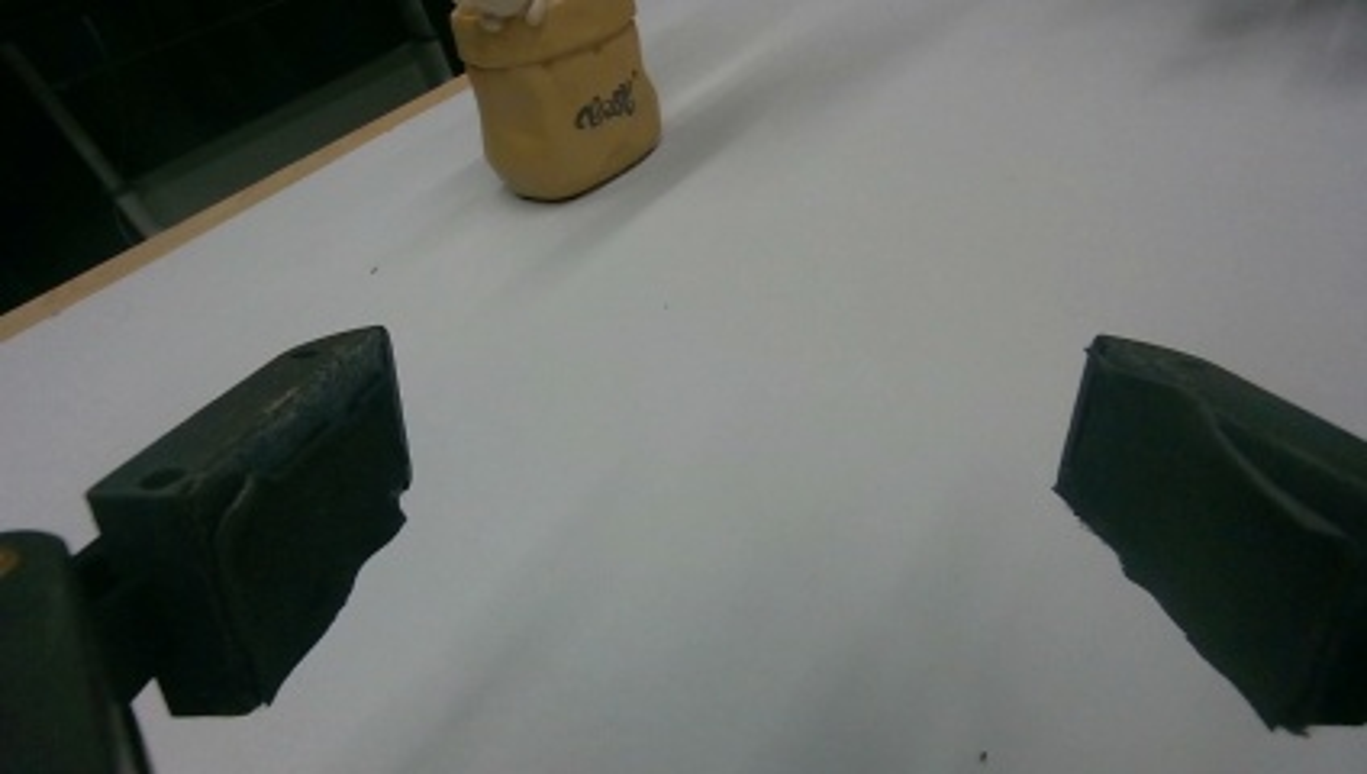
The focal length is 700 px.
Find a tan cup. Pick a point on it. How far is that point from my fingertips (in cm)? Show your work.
Where the fingertips would meet: at (746, 399), depth ≈ 11.2 cm
Tan cup: at (556, 104), depth ≈ 28.9 cm
Ahead = object depth - fingertip depth = 28.9 - 11.2 = 17.7 cm
Right of the fingertips ≈ -6.3 cm
Down from the fingertips ≈ -11.9 cm
Straight-line distance = sqrt(ahead^2 + right^2 + down^2) = sqrt(17.7^2 + (-6.3)^2 + (-11.9)^2) = 22.2 cm
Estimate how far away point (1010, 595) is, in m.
0.147
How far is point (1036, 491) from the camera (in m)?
0.164
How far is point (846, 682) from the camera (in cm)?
14.0
